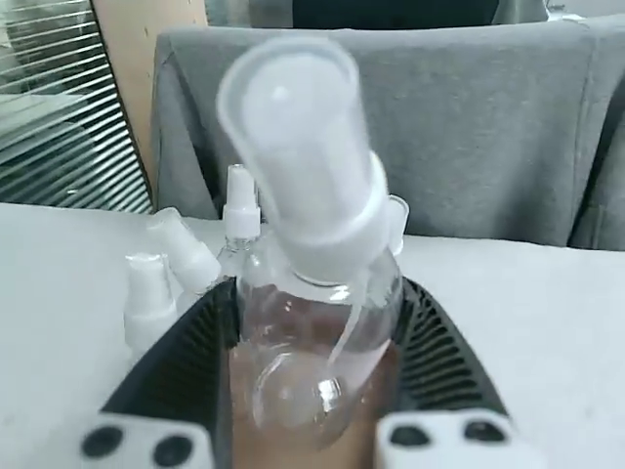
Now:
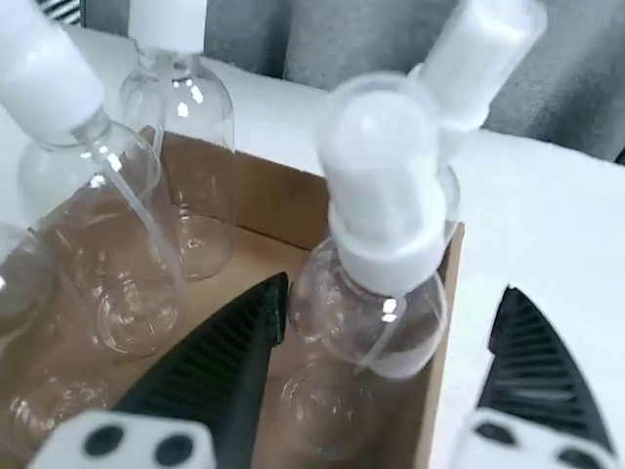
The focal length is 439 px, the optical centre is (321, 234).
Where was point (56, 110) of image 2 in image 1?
[200, 280]
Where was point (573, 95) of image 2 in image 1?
[514, 203]
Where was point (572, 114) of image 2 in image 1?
[519, 216]
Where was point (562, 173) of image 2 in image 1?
[526, 259]
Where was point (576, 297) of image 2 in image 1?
[544, 351]
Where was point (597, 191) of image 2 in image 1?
[555, 269]
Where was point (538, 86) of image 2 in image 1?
[486, 202]
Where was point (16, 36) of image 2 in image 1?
[186, 252]
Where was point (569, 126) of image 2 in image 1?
[521, 225]
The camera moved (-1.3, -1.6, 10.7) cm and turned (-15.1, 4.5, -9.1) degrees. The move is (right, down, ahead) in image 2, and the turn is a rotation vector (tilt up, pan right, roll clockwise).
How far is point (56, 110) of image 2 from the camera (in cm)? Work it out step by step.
Match in image 1: (200, 280)
Lens distortion: small
Corrected for the turn = (200, 280) rotated by (15.1, -4.5, 9.1) degrees = (163, 140)
Parallax in x = 163 - 56 = 107 px
Pixels from centre = 163 - 321 = -158 px
Depth = (focal length * move right - pixels from centre * move ahead) / parallax = (439 * (-1.3) - (-158) * 10.7) / 107 = (-570.7 - (-1690.6)) / 107 = 1119.9 / 107 = 10.5 cm
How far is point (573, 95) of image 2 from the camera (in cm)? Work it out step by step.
Match in image 1: (514, 203)
Lens distortion: small
Corrected for the turn = (514, 203) rotated by (15.1, -4.5, 9.1) degrees = (493, 115)
Parallax in x = 493 - 573 = -80 px
Pixels from centre = 493 - 321 = 172 px
Depth = (focal length * move right - pixels from centre * move ahead) / parallax = (439 * (-1.3) - 172 * 10.7) / (-80) = (-570.7 - 1840.4) / (-80) = -2411.1 / (-80) = 30.1 cm
